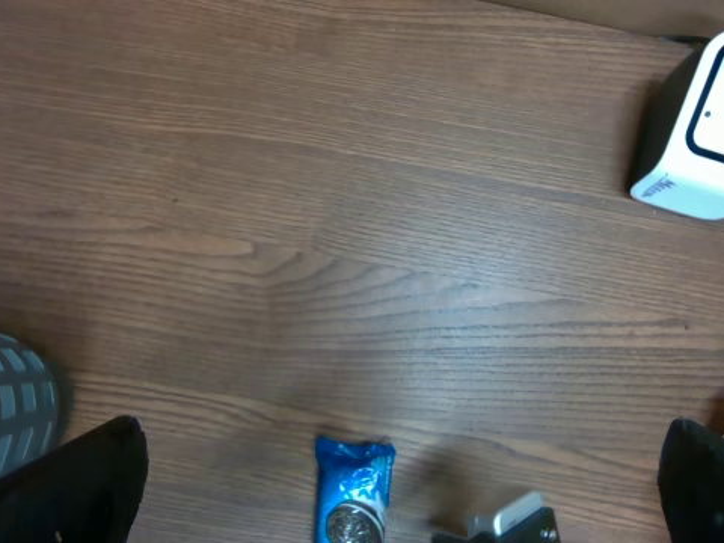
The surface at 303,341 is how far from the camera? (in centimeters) Around 39.9 cm.
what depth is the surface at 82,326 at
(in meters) About 0.401 m from the camera.
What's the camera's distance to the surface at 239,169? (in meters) It's 0.416 m away.
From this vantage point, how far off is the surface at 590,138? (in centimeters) About 42.0 cm from the camera.
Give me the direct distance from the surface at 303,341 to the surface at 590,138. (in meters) Around 0.305 m, point to point.
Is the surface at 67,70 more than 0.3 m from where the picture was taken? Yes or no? Yes.
